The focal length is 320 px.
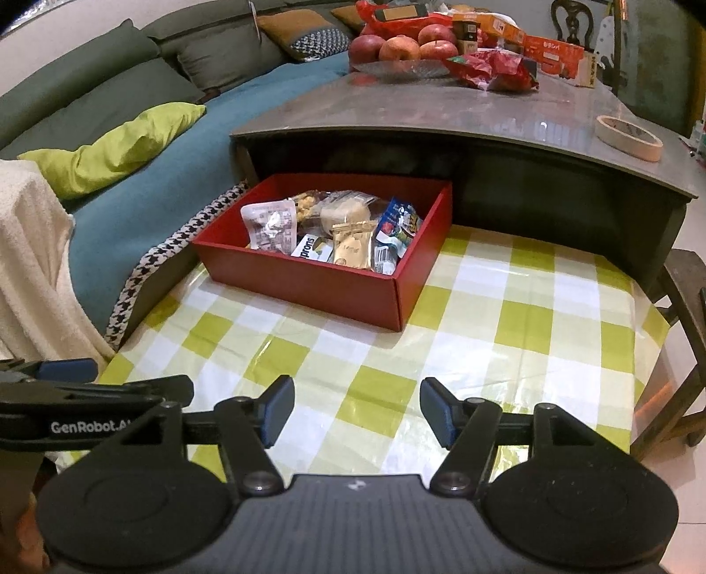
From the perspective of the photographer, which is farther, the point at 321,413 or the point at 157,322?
the point at 157,322

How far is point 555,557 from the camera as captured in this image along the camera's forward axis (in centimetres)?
3.2

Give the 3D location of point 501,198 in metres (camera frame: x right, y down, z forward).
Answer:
(0.177, -0.132, 0.356)

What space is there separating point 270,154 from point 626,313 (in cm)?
53.5

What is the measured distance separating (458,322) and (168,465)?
0.973 feet

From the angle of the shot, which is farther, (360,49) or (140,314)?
(360,49)

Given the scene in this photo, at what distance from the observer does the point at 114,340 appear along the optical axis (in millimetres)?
360

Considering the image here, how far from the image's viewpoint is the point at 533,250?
0.359 metres

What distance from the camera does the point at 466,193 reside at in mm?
375

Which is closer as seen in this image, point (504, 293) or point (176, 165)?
point (504, 293)

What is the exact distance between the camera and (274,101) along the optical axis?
21.77 inches

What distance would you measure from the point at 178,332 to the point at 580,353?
462 millimetres

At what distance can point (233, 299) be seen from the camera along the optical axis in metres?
0.404

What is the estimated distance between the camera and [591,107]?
368 mm

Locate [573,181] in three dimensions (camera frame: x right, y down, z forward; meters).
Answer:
(0.242, -0.140, 0.286)

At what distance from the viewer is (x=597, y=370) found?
241 mm

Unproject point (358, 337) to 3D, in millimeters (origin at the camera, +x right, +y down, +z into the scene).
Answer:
(2, 30, 328)

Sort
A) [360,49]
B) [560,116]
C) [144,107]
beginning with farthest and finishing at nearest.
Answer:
[144,107], [360,49], [560,116]

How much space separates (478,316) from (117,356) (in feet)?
1.533

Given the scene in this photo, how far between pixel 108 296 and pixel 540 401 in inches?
19.32

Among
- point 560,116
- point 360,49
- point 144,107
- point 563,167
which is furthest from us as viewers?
point 144,107

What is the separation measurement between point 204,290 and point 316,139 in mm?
260

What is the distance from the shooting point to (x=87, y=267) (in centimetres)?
31.4
